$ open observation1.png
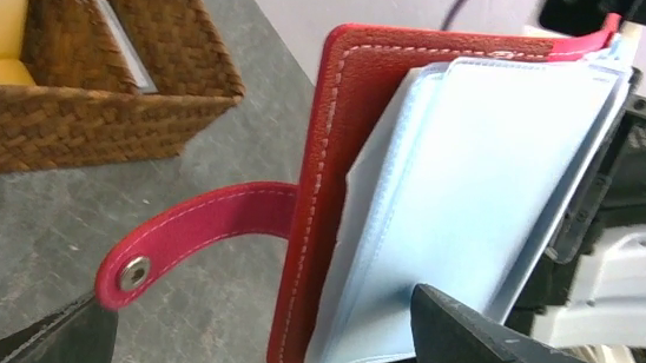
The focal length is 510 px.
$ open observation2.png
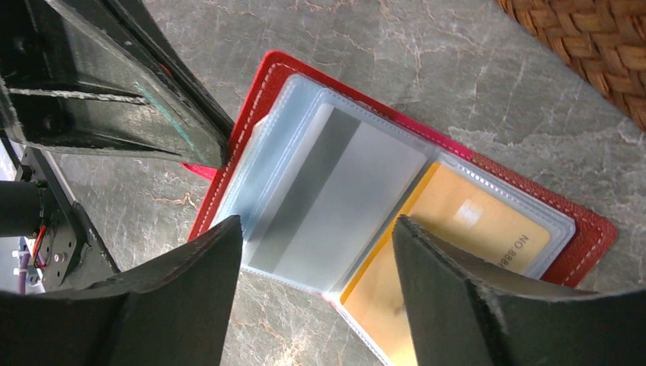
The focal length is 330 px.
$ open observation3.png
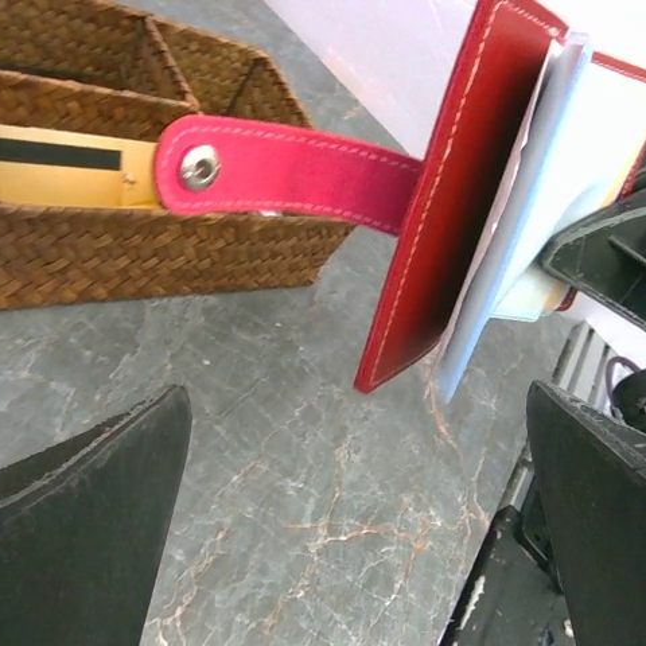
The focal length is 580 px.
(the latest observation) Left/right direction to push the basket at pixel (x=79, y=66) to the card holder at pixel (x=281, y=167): right.
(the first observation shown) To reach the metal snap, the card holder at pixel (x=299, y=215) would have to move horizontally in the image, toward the left.
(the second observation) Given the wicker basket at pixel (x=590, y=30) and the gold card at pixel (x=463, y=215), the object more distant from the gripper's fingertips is the wicker basket.
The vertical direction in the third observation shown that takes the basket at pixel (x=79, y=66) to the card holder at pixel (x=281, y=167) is down.
